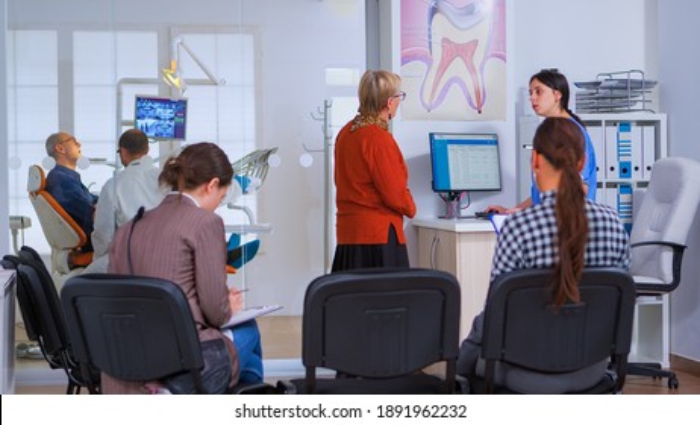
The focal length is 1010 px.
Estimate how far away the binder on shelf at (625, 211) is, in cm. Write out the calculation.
Edges: (627, 183), (627, 232)
True span: about 28.6 cm
Span in pixels = 232 - 183 = 49 px
Depth = focal length * true span / span in pixels = 1010 * 28.6 / 49 = 589.5 cm
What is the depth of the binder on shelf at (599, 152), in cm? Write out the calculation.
Edges: (592, 125), (603, 180)
True span: about 32.6 cm
Span in pixels = sqrt((603 - 592)^2 + (180 - 125)^2) = 56 px
Depth = focal length * true span / span in pixels = 1010 * 32.6 / 56 = 588.0 cm
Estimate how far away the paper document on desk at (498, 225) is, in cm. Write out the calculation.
Edges: (497, 214), (497, 234)
True span: about 7.6 cm
Span in pixels = 234 - 214 = 20 px
Depth = focal length * true span / span in pixels = 1010 * 7.6 / 20 = 383.8 cm
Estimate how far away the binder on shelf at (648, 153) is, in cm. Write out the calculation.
Edges: (648, 125), (648, 180)
True span: about 32.1 cm
Span in pixels = 180 - 125 = 55 px
Depth = focal length * true span / span in pixels = 1010 * 32.1 / 55 = 589.5 cm
